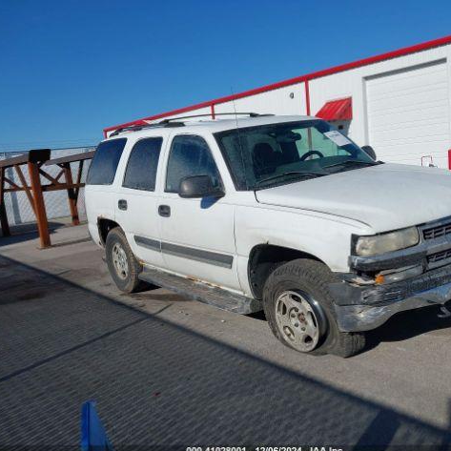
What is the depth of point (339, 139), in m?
5.383
